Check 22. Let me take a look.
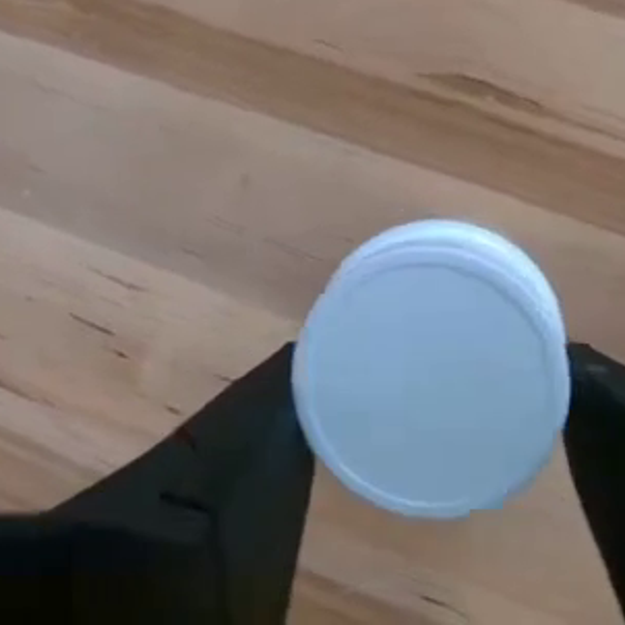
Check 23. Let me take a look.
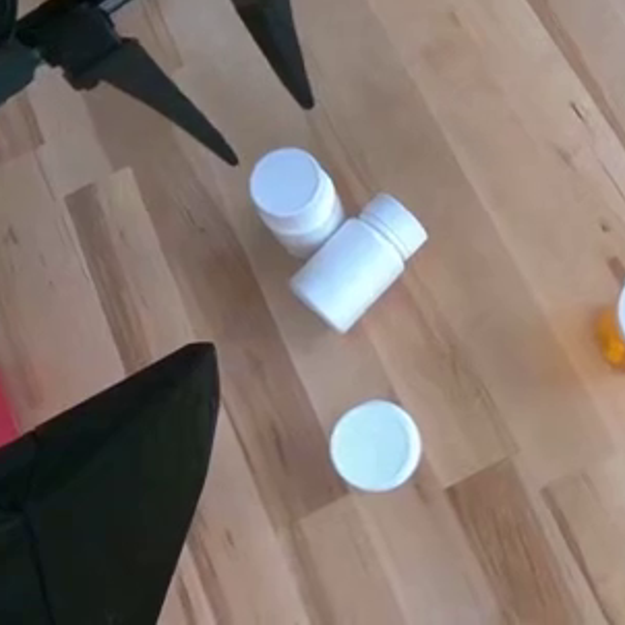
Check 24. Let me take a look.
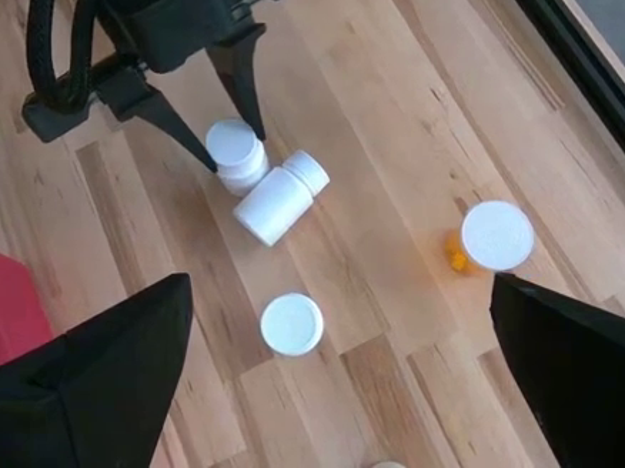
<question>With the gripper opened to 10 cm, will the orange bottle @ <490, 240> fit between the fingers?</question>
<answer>Yep</answer>
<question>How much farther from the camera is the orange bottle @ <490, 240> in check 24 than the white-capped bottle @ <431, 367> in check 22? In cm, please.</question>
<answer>21.1 cm</answer>
